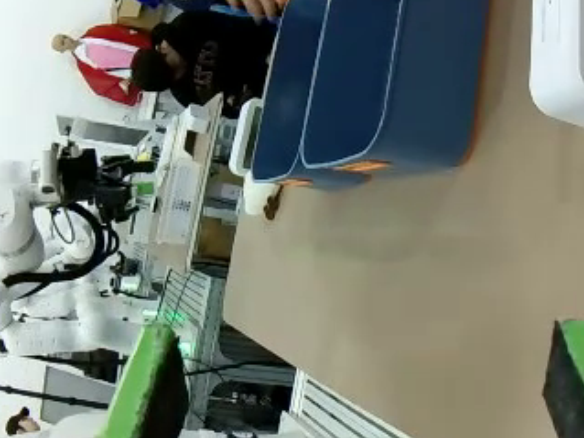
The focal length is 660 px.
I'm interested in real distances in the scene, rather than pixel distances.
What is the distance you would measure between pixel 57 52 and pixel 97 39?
1.973 feet

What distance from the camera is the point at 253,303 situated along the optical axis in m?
1.113

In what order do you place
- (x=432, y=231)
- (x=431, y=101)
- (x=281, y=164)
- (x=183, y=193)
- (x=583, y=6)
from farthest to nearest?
(x=183, y=193)
(x=281, y=164)
(x=432, y=231)
(x=431, y=101)
(x=583, y=6)

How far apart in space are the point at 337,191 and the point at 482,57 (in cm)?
32.5

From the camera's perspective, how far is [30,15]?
5.241 metres

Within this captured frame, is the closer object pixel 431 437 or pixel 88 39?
pixel 431 437

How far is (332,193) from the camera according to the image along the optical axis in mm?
872

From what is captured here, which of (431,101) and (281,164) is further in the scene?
(281,164)

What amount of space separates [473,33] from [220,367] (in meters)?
1.902

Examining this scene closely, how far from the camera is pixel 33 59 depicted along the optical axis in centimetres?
525.2

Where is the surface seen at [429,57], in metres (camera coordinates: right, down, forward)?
(0.116, -0.136, 0.541)

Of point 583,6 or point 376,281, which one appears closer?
point 583,6

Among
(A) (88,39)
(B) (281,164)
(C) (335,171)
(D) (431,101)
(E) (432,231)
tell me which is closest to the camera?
(D) (431,101)

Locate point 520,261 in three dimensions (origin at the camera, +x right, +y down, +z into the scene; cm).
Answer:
(17.2, 3.4, 48.1)

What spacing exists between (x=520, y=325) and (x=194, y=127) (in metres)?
1.909

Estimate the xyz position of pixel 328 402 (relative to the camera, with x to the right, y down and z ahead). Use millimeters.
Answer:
(60, 318, 1119)

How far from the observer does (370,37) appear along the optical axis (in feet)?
2.393

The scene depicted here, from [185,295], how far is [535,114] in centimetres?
218.3

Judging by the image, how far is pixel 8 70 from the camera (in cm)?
515.5

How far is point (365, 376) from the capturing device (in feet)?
2.262

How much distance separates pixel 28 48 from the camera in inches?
206.01

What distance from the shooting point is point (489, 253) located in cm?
51.8

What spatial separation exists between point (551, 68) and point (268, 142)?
1.839ft
